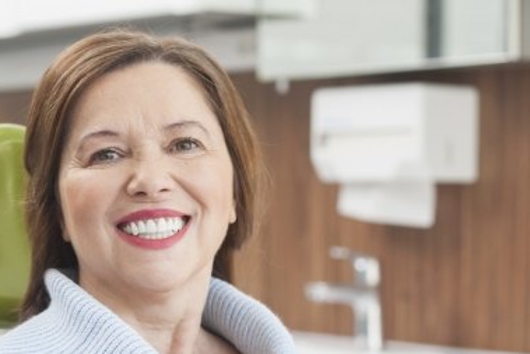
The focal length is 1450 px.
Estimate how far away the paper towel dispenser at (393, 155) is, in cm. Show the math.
Edge pixels: (309, 155), (477, 155)
Physical span ≈ 32.9 cm
Apparent span = 477 - 309 = 168 px
Depth = focal length * physical span / apparent span = 1450 * 32.9 / 168 = 284.0 cm
